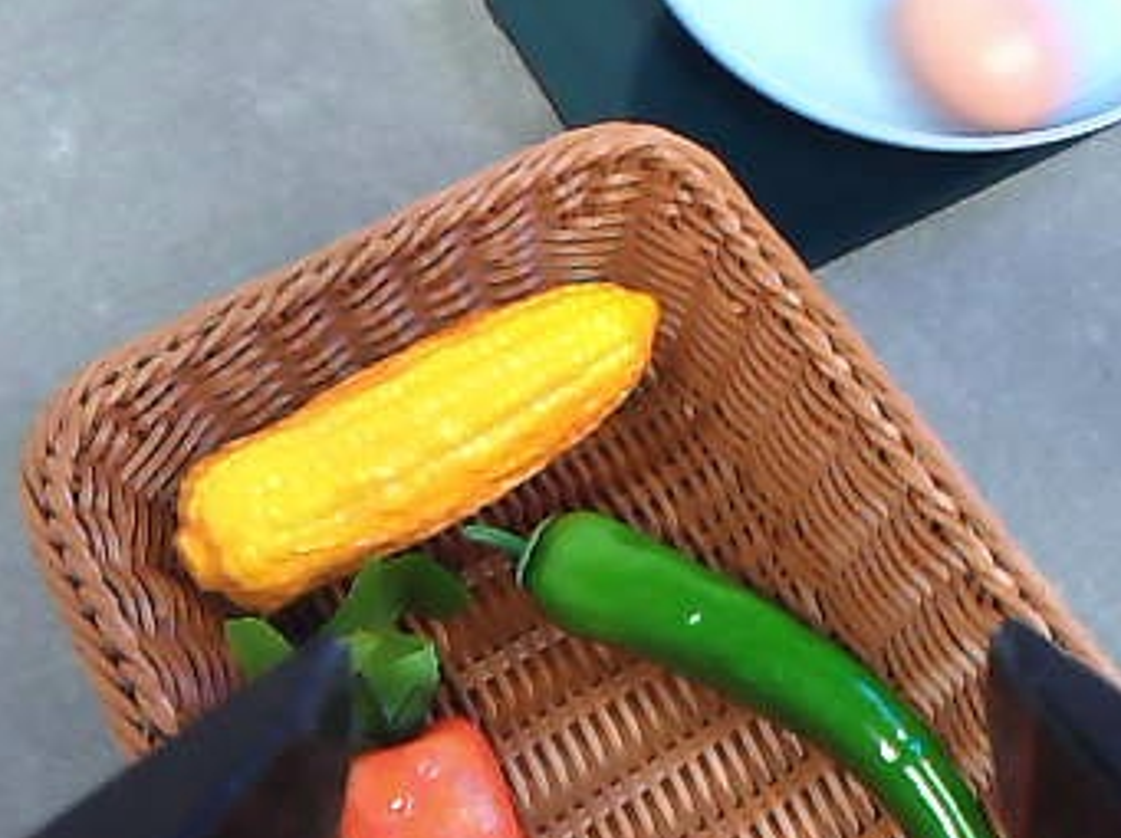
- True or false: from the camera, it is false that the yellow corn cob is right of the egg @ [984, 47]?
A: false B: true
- B
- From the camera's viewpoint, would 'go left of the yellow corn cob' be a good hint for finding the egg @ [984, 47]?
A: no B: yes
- A
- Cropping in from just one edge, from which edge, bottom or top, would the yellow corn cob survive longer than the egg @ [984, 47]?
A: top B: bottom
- A
